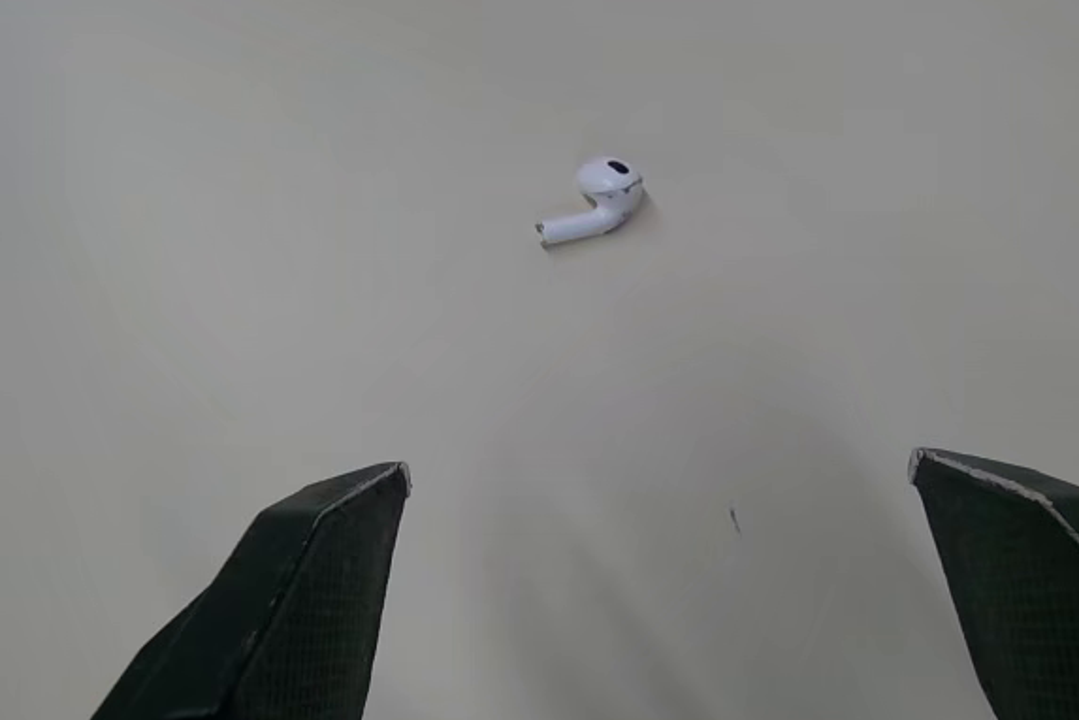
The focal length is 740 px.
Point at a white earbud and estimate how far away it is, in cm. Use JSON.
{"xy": [612, 187], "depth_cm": 19.0}
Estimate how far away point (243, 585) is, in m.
0.07
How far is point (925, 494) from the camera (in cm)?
10.0
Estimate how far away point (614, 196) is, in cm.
19.3
